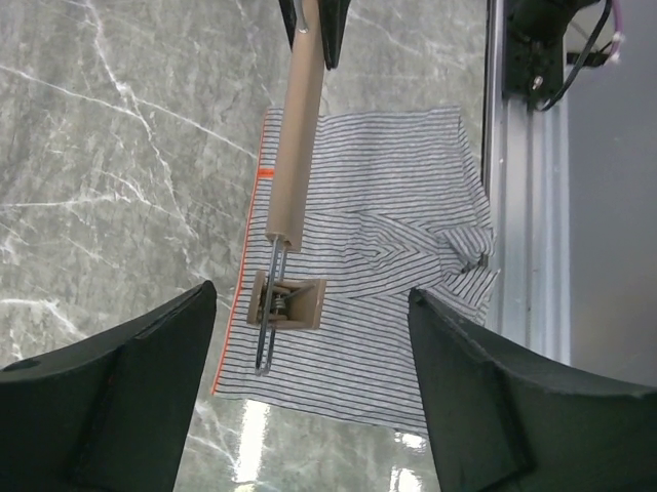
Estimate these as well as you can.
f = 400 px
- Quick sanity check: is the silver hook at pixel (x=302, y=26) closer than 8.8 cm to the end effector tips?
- No.
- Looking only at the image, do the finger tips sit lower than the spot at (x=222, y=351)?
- No.
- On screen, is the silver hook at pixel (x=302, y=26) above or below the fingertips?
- Above.
